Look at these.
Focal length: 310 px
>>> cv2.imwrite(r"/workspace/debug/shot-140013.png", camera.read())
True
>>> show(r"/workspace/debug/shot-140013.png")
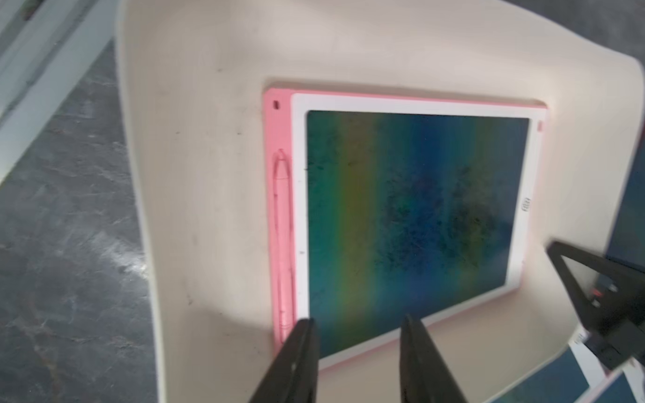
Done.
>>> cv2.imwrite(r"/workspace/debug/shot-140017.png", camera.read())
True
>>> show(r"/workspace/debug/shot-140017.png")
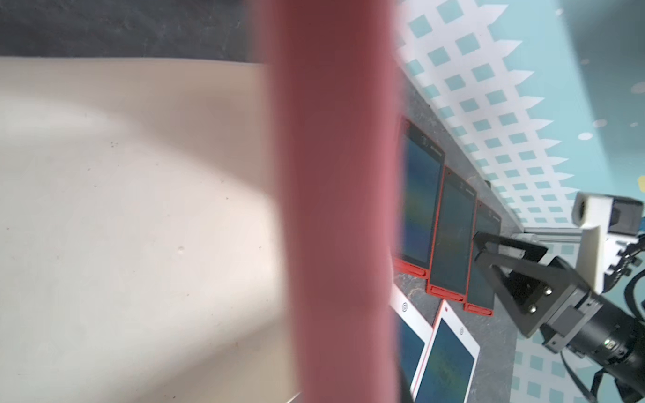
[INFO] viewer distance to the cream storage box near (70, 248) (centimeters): 23.4
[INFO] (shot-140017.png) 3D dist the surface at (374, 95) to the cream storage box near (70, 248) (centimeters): 26.4
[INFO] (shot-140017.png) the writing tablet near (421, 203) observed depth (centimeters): 52.4
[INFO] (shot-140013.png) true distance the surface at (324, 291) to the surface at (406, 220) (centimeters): 8.1
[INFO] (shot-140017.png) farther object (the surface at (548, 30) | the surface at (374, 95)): surface at (548, 30)
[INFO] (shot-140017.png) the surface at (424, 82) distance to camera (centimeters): 53.2
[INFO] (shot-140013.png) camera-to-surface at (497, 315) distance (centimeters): 30.8
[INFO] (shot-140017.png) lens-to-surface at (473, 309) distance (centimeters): 61.5
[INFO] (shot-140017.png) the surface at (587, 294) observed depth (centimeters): 25.3
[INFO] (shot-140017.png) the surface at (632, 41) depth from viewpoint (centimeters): 36.2
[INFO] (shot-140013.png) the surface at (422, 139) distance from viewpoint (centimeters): 22.9
